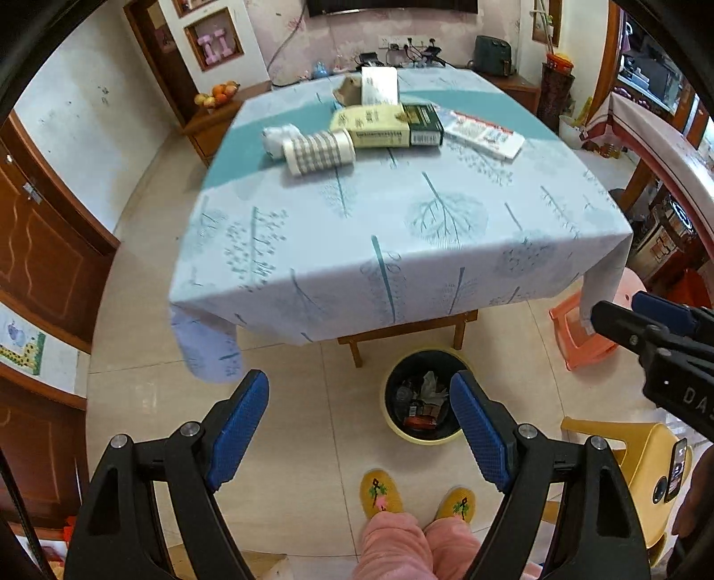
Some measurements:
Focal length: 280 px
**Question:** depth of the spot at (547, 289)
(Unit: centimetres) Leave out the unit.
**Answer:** 34.6

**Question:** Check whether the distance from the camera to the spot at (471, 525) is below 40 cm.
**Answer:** no

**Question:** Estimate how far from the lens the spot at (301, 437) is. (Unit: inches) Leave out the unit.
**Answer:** 31.3

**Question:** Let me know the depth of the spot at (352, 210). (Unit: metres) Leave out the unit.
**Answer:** 0.303

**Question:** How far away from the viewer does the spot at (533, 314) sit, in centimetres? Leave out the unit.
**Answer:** 86.1

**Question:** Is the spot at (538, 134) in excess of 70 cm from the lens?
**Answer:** no

